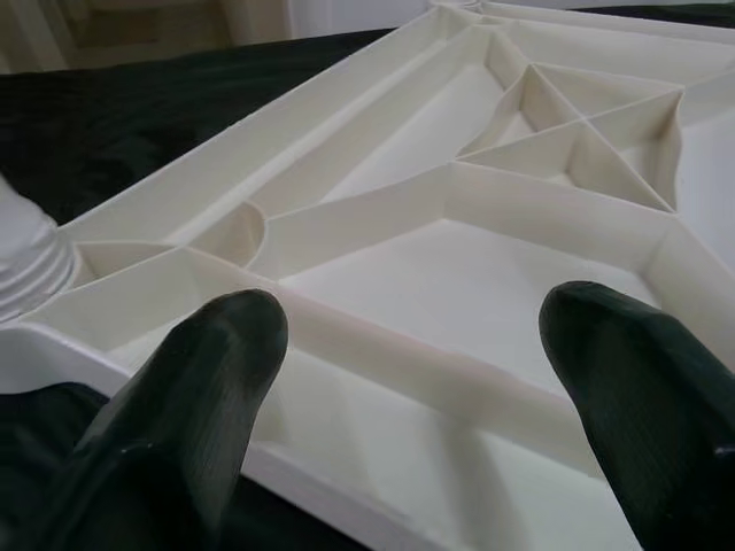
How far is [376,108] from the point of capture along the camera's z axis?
0.868ft

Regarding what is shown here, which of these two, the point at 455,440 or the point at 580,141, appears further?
the point at 580,141

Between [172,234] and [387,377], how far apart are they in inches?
4.13

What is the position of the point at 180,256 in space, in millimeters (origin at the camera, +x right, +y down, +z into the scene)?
(-64, -6, 157)

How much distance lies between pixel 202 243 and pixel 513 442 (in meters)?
0.12

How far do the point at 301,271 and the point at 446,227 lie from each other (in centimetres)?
6.8

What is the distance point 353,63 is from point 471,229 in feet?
0.42

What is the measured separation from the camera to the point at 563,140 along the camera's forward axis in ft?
0.74

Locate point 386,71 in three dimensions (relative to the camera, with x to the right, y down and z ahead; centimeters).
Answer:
(0.9, -12.7, 29.5)

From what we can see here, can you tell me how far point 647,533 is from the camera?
0.218 feet

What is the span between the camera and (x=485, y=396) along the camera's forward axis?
13.1cm

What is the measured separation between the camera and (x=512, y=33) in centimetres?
34.2

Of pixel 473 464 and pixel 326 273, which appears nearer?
pixel 473 464

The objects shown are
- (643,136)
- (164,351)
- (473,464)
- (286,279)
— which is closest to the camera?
(164,351)

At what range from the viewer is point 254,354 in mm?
81

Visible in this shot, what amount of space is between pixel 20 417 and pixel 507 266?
176 millimetres

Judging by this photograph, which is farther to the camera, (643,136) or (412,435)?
(643,136)

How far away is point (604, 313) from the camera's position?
0.262 ft

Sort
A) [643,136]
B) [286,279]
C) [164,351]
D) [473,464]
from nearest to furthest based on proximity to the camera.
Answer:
[164,351], [473,464], [286,279], [643,136]

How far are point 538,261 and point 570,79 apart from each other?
14.2cm

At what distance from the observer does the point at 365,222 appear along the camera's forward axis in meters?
0.19

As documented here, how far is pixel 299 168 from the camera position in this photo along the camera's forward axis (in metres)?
0.22

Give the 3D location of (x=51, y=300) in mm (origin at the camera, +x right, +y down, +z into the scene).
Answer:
(-95, 8, 138)
